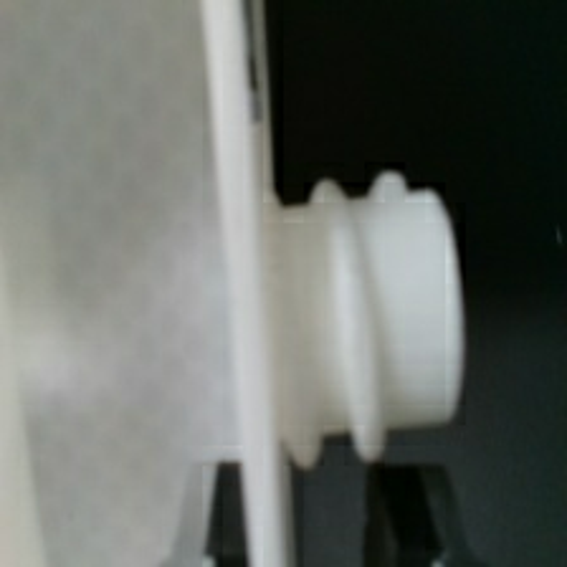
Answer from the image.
Q1. Where along the depth axis is pixel (451, 143), counting from the camera?
[1] 6 centimetres
[2] 4 centimetres
[3] 9 centimetres
A1. 3

Q2. How far does the camera sit from pixel (315, 530)?
[1] 3 centimetres
[2] 1 centimetre
[3] 10 centimetres
[4] 5 centimetres
A2. 3

Q3. Please compute the straight-line distance between pixel (553, 408) and pixel (315, 530).
[1] 25 centimetres
[2] 12 centimetres
[3] 6 centimetres
[4] 51 centimetres
A3. 3

Q4. What distance is pixel (449, 158) from the camera at?
[1] 2 centimetres
[2] 9 centimetres
[3] 1 centimetre
[4] 5 centimetres
A4. 2

